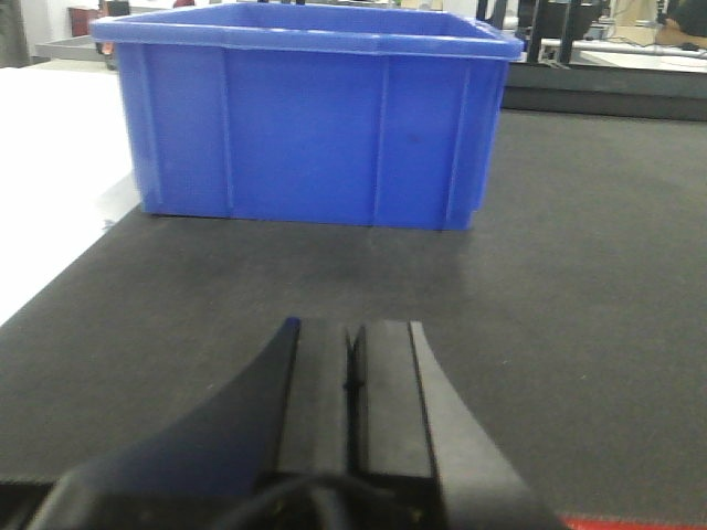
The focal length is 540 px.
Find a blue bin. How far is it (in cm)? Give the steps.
Position in the image: (271, 110)
Edges: (124, 103), (495, 123)
Size in the image = √((495 - 124)² + (123 - 103)²) = 372 px
Physical size ≈ 31.9 cm
Distance from the camera = focal length · physical size / size in the image = 540 · 31.9 / 372 = 46.3 cm
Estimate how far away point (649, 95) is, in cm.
100.6
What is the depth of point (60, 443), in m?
0.267
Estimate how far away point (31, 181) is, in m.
0.623
